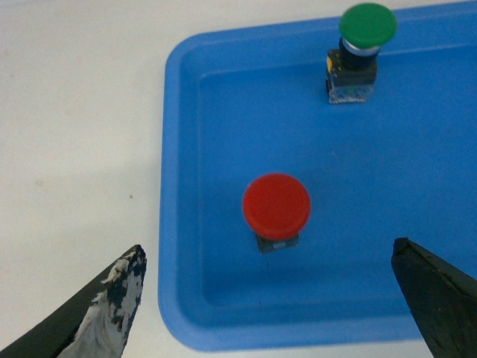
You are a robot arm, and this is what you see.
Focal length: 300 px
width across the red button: 37 millimetres.
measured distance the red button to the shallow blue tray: 106 millimetres.
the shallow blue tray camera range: 238 millimetres.
